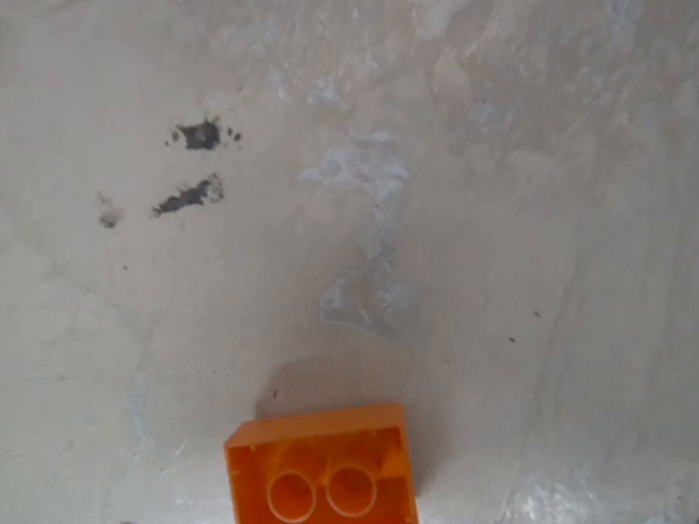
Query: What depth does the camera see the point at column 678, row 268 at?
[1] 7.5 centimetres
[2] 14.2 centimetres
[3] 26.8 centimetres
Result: 2
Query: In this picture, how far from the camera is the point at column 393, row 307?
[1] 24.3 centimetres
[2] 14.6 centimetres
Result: 2
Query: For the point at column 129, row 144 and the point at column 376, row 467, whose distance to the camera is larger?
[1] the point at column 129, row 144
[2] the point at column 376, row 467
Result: 1
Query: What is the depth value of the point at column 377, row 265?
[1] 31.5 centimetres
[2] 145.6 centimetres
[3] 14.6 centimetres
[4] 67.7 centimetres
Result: 3
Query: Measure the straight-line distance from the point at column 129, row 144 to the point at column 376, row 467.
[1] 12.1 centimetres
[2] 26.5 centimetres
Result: 1
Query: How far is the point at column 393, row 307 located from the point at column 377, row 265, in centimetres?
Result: 1.3 centimetres
